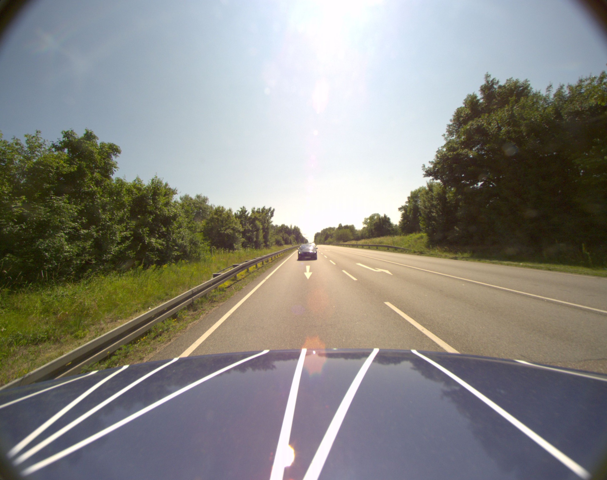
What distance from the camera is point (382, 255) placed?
20.6 m

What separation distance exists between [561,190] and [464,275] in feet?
27.3

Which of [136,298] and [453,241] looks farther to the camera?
[453,241]

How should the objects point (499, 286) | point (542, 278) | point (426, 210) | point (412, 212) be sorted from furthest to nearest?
point (412, 212) > point (426, 210) > point (542, 278) > point (499, 286)

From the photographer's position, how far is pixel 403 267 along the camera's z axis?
12.1 m

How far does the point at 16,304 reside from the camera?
15.3 ft

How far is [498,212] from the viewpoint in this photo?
583 inches

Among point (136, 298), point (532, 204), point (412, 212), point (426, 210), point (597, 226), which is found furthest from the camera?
point (412, 212)

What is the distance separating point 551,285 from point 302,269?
10.0 metres

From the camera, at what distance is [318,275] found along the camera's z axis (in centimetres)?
1039

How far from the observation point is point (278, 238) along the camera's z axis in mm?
52003

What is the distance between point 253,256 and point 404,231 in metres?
40.4

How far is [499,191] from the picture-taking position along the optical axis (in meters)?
14.0

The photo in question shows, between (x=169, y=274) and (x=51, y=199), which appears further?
(x=169, y=274)

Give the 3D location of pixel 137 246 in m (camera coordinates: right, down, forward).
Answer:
(-6.90, 0.19, 8.80)

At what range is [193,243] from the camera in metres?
12.5

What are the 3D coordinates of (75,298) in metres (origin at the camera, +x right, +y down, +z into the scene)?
(-5.97, 1.46, 5.55)

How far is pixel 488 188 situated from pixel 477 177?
117 cm

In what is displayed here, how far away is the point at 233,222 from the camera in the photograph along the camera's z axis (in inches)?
861

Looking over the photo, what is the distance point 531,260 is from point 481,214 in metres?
5.51

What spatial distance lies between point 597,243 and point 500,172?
717 cm

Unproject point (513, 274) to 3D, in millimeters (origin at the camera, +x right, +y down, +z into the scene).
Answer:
(8728, 1332, 8893)

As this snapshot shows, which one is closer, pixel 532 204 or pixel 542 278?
pixel 542 278
